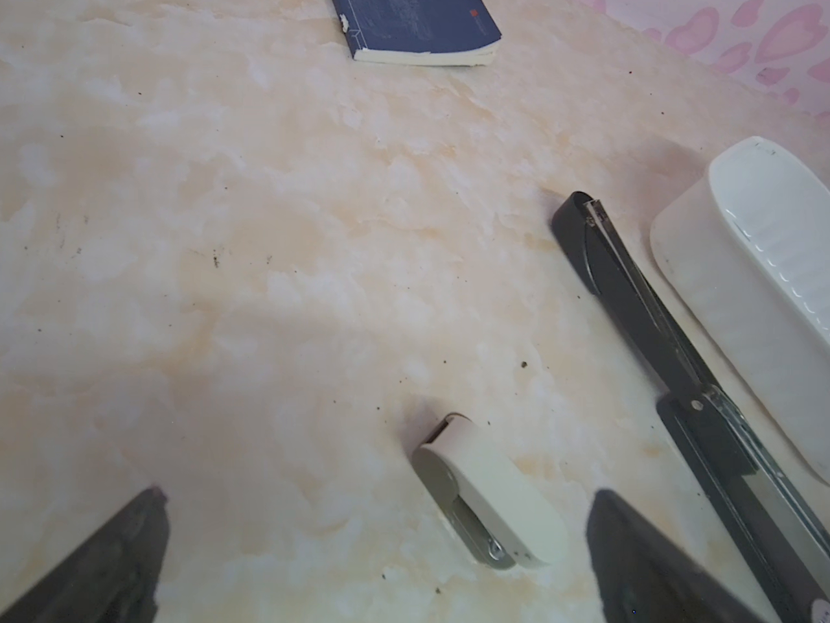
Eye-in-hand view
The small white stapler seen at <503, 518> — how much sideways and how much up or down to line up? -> 5.4 centimeters right / 7.7 centimeters down
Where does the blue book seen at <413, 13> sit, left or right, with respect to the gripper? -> Right
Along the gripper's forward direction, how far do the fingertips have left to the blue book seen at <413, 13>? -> Roughly 34.4 centimeters
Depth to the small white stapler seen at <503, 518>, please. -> Roughly 17.6 centimeters
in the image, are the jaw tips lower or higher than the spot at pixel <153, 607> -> Higher
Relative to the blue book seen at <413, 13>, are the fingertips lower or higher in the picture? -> Lower
